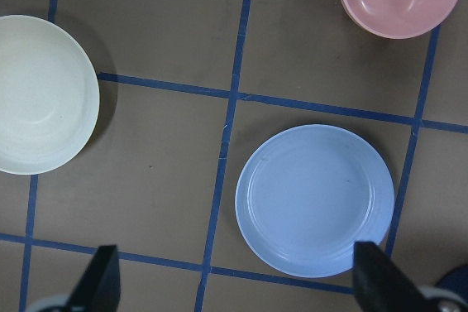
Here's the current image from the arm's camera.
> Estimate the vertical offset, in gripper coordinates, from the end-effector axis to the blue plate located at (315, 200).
Down by 3.8 inches
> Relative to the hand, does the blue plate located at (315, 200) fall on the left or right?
Right
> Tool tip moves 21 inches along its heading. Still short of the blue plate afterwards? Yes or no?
No
